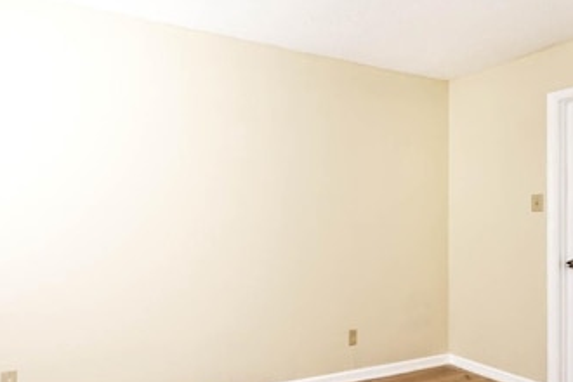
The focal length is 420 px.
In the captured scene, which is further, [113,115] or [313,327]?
[313,327]

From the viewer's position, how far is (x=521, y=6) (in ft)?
9.16

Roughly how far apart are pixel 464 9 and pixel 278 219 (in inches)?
69.9

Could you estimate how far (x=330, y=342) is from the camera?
3.34 metres

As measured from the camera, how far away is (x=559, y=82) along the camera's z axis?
3.40m

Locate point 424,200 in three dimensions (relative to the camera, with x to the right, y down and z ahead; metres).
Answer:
(1.19, 0.10, 3.96)

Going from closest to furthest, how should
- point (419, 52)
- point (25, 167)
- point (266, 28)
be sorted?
point (25, 167) → point (266, 28) → point (419, 52)

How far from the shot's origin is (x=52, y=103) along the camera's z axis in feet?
7.62

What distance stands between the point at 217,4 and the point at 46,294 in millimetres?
2002

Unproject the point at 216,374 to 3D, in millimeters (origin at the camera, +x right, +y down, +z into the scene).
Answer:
(-508, 1282, 2802)

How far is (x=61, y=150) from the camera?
234 centimetres

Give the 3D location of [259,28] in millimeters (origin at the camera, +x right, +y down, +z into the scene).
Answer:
(-212, -1092, 2909)

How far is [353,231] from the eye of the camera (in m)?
3.52

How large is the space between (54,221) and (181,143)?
94cm

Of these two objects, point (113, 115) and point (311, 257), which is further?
point (311, 257)

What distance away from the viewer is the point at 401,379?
3.53 metres

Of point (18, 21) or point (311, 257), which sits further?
point (311, 257)

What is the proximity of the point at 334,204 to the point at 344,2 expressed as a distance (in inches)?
58.0

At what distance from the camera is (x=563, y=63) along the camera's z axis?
11.1 feet

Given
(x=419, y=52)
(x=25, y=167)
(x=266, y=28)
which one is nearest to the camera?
(x=25, y=167)

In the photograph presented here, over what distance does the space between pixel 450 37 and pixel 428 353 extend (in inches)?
103

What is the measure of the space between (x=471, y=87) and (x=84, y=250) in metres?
3.49

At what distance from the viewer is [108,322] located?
7.97ft
